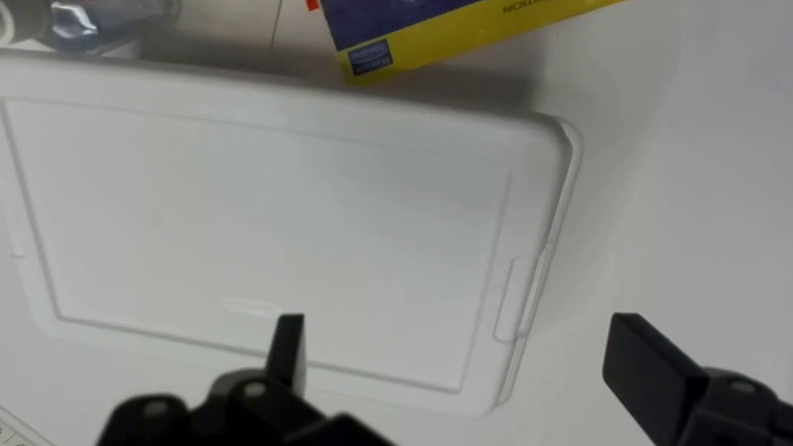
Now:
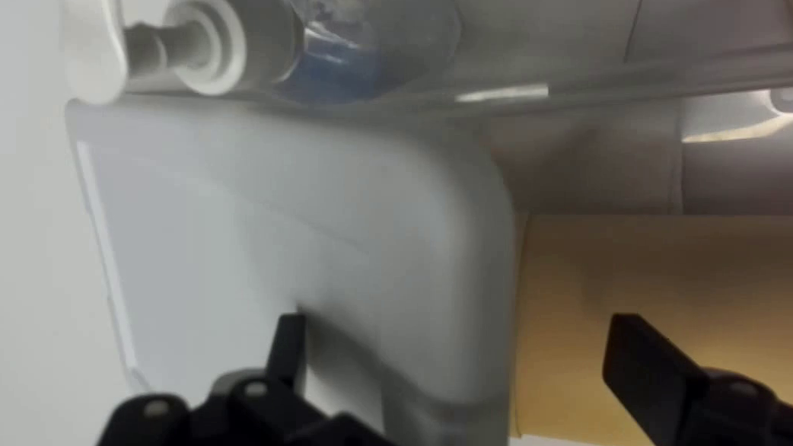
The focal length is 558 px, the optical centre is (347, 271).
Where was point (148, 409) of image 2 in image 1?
on the gripper
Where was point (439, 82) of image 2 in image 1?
[157, 32]
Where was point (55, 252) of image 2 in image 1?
out of view
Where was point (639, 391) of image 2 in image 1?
on the gripper
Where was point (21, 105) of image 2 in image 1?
out of view
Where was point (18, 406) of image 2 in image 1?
out of view
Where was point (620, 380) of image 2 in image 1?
on the gripper
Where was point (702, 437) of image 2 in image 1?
on the gripper
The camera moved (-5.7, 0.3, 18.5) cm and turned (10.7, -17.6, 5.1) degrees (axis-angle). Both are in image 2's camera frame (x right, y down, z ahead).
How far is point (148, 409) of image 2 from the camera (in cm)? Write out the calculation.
Match in image 1: it moves with the camera, so can't triangulate
Estimated depth ~ 10.6 cm
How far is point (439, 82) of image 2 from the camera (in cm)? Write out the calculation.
Match in image 1: (157, 32)
Lens distortion: small
Corrected for the turn = (157, 32) rotated by (-10.7, 17.6, -5.1) degrees = (327, 166)
Disparity in x = 327 - 439 = -112 px
Pixels from centre = 327 - 347 = -20 px
Depth = (focal length * move right - pixels from centre * move ahead) / disparity = (558 * (-5.7) - (-20) * 18.5) / (-112) = (-3180.6 - (-370)) / (-112) = -2810.6 / (-112) = 25.1 cm
